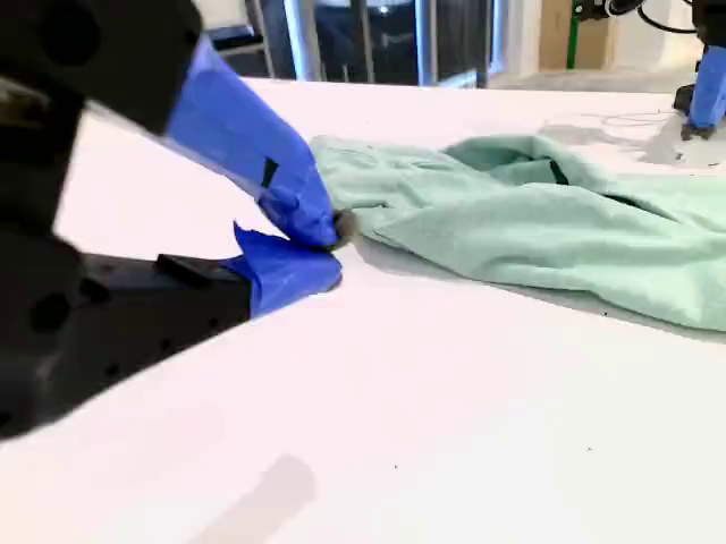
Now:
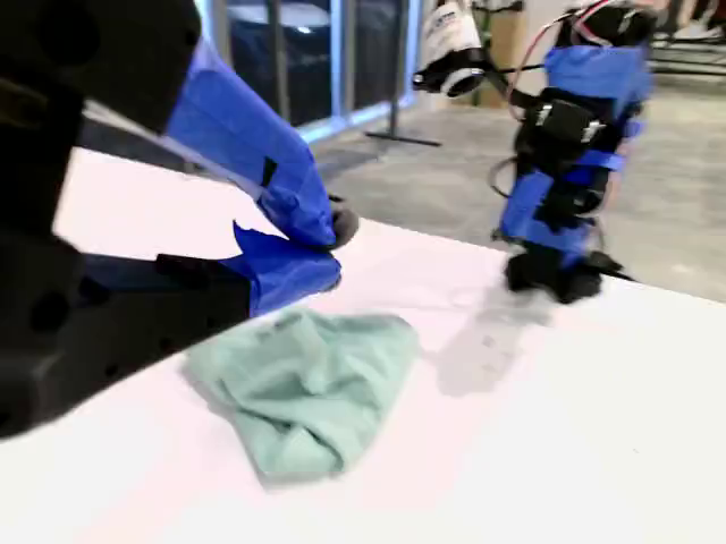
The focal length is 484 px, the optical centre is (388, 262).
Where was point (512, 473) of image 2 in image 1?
[707, 347]
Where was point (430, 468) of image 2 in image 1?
[578, 336]
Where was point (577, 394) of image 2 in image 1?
out of view
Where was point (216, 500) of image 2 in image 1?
[288, 346]
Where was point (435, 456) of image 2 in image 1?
[582, 326]
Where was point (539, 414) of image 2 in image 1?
out of view
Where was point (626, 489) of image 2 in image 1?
out of view
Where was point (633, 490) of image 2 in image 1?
out of view
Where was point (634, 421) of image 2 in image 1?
out of view
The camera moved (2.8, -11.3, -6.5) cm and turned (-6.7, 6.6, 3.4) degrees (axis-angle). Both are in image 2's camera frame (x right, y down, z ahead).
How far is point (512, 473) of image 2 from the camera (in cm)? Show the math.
Match in image 1: (707, 347)
Lens distortion: too large to triangulate
Depth ≈ 25.3 cm
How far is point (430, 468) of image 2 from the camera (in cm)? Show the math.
Match in image 1: (578, 336)
Lens distortion: too large to triangulate
Depth ≈ 25.6 cm
